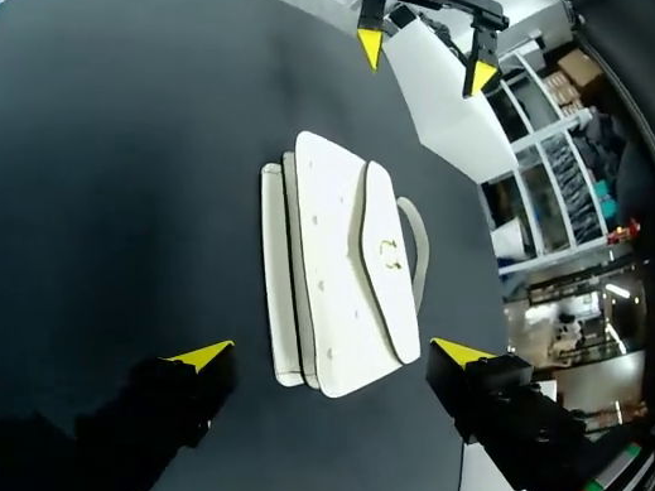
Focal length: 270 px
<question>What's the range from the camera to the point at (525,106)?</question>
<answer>2219 mm from the camera.</answer>
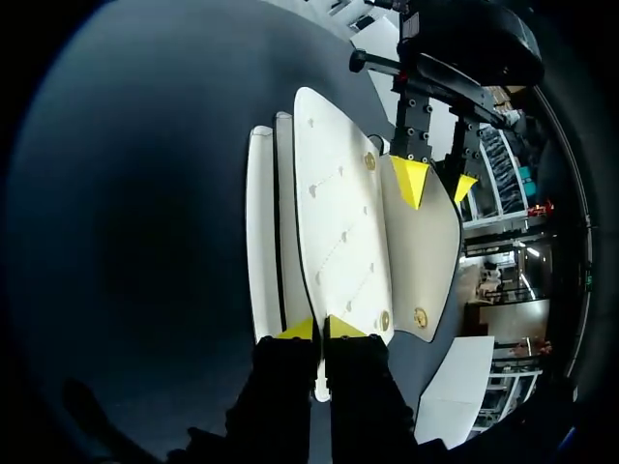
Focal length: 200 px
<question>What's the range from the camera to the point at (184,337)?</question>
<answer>96 mm from the camera.</answer>
